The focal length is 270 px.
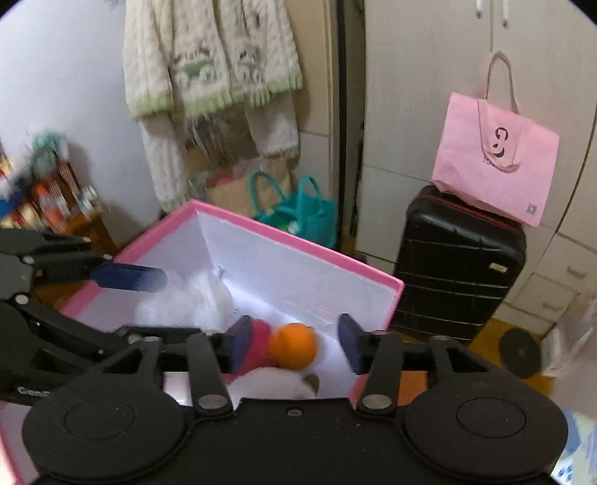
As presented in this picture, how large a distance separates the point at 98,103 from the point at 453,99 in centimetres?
135.8

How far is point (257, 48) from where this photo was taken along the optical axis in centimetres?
69.2

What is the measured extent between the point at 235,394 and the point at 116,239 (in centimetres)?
142.4

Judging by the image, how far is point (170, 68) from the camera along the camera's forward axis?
55.6 centimetres

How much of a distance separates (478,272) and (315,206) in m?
0.606

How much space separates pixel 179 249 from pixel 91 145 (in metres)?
1.174

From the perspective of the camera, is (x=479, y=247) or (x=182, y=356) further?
(x=479, y=247)

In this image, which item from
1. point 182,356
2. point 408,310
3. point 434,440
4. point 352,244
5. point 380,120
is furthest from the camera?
point 352,244

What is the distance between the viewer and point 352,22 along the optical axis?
0.716m

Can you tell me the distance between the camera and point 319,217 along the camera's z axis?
3.047 ft

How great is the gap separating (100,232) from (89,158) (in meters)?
0.446

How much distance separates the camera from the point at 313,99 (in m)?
0.915

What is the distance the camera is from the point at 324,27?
692mm

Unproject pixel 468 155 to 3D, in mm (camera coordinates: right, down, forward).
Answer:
(428, -256, 553)

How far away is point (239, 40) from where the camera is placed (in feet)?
2.082

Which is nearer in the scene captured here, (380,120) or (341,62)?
(341,62)

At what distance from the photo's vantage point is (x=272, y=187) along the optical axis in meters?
1.013

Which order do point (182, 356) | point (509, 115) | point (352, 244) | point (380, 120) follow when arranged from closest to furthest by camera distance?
point (182, 356) < point (509, 115) < point (380, 120) < point (352, 244)

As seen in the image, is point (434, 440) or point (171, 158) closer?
point (434, 440)

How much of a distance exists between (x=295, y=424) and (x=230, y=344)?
5.9 cm

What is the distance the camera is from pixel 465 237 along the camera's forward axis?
0.592m

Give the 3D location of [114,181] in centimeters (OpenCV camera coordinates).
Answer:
(-88.1, -38.1, 112.2)

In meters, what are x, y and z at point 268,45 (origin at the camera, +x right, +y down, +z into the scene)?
(-0.082, -0.675, 0.685)
